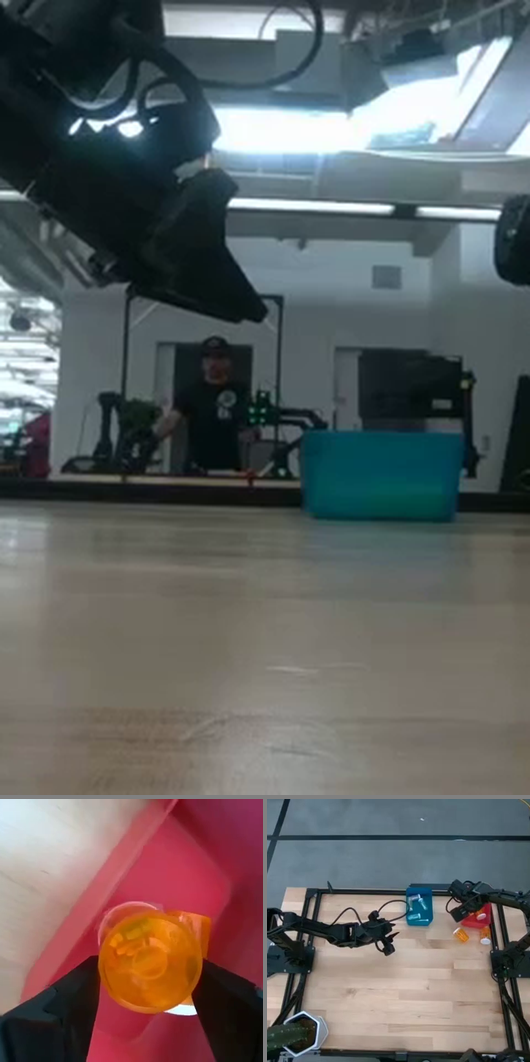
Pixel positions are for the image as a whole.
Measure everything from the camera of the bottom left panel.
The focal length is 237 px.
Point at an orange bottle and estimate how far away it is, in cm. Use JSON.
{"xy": [150, 961], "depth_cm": 8.5}
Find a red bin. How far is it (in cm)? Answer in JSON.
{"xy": [252, 886], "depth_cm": 19.7}
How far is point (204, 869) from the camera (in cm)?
20.1
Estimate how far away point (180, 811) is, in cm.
17.6
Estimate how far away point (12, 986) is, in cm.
15.6
